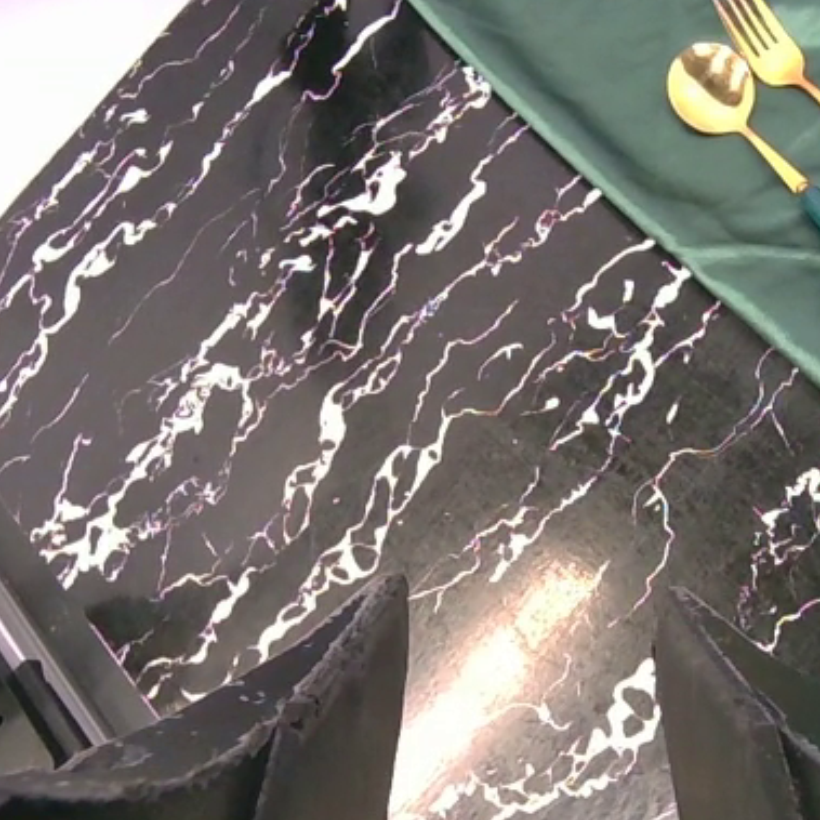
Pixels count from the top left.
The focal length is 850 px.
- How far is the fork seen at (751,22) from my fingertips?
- 40.3 cm
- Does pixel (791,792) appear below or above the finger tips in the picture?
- below
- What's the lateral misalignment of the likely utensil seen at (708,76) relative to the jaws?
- right: 9.2 cm
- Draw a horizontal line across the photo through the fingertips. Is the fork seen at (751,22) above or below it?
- above
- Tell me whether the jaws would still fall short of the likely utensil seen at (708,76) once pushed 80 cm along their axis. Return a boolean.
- false
